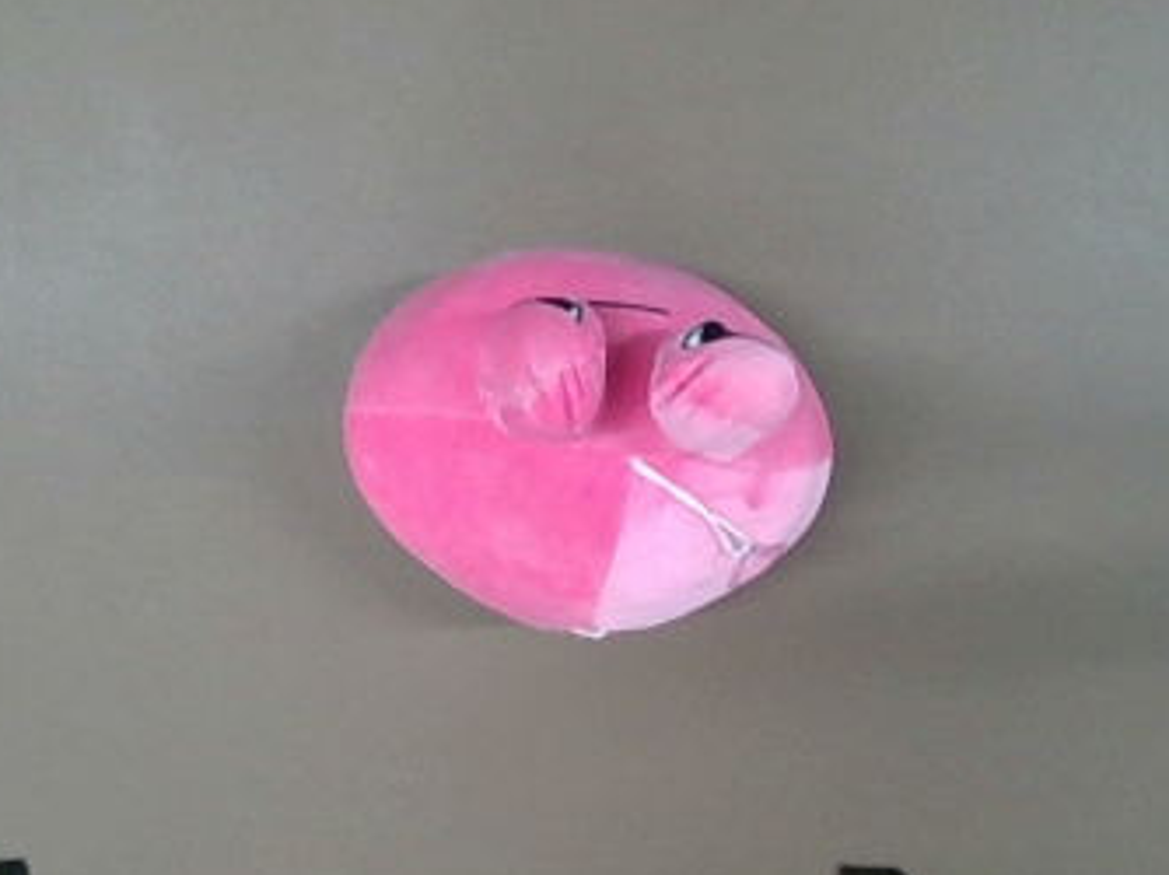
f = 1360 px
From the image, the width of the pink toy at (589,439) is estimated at 16.0 cm.
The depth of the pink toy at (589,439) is 46.2 cm.
